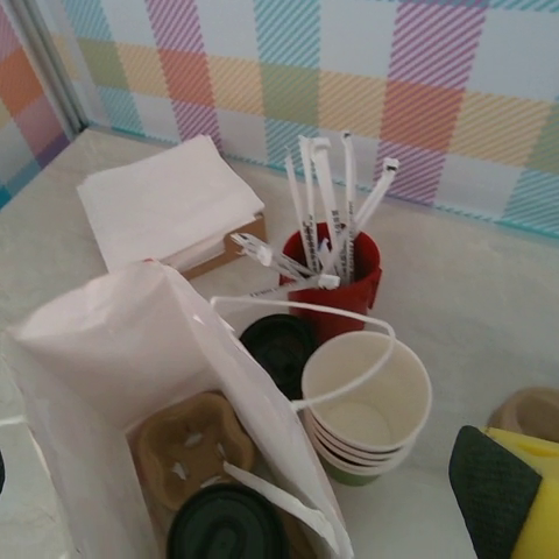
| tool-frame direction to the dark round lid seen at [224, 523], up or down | down |
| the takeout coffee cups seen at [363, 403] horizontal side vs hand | right |
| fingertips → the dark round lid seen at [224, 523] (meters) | 0.278 |
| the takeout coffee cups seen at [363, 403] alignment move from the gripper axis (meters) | 0.130 right and 0.211 down |
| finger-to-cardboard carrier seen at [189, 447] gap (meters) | 0.420 |
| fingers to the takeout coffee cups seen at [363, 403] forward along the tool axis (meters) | 0.256 |
